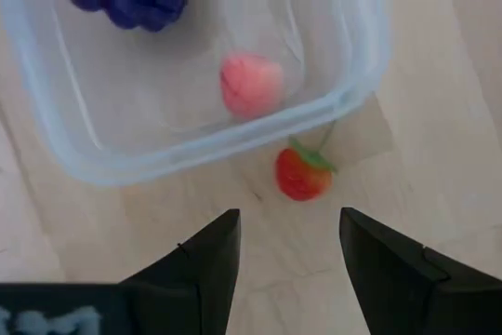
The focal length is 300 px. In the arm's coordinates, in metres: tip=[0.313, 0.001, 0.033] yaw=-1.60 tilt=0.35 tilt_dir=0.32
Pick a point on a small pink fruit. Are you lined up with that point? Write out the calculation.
Small pink fruit: at (252, 75)
Going straight down, the gripper lands at: (292, 204)
Offset right in the picture ≈ -0.016 m
Offset up in the picture ≈ 0.056 m
Picture right, in the arm's axes = (cos(yaw), sin(yaw)) = (cos(-1.60), sin(-1.60)) = (-0.029, -1.000)
Picture up, in the arm's axes = (-sin(yaw), cos(yaw)) = (1.000, -0.029)
Move = offset right × picture right + offset up × picture up = -0.016 × (-0.029, -1.000) + 0.056 × (1.000, -0.029) = (0.056, 0.014) m
Goal = tip + move = (0.313, 0.001) + (0.056, 0.014) = (0.369, 0.015) m
Distance to move = √(0.056² + 0.014²) = 0.058 m
Lined up (within 0.02 m)? 0.058 ≥ 0.02, so no
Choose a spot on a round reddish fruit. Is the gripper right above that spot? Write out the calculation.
Round reddish fruit: at (303, 180)
Going straight down, the gripper lands at: (292, 204)
Offset right in the picture ≈ 0.005 m
Offset up in the picture ≈ 0.013 m
Picture right, in the arm's axes = (cos(yaw), sin(yaw)) = (cos(-1.60), sin(-1.60)) = (-0.029, -1.000)
Picture up, in the arm's axes = (-sin(yaw), cos(yaw)) = (1.000, -0.029)
Move = offset right × picture right + offset up × picture up = 0.005 × (-0.029, -1.000) + 0.013 × (1.000, -0.029) = (0.013, -0.005) m
Goal = tip + move = (0.313, 0.001) + (0.013, -0.005) = (0.326, -0.004) m
Distance to move = √(0.013² + (-0.005)²) = 0.014 m
Lined up (within 0.02 m)? 0.014 < 0.02, so yes
